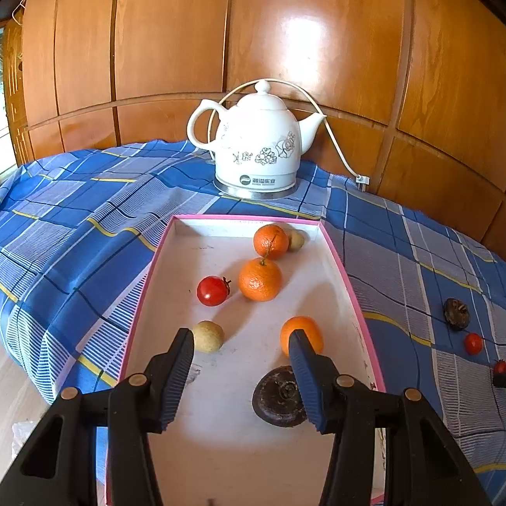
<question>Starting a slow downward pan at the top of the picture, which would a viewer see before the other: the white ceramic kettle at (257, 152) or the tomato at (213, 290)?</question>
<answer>The white ceramic kettle.</answer>
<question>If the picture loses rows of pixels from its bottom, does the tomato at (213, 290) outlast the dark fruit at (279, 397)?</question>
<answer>Yes.</answer>
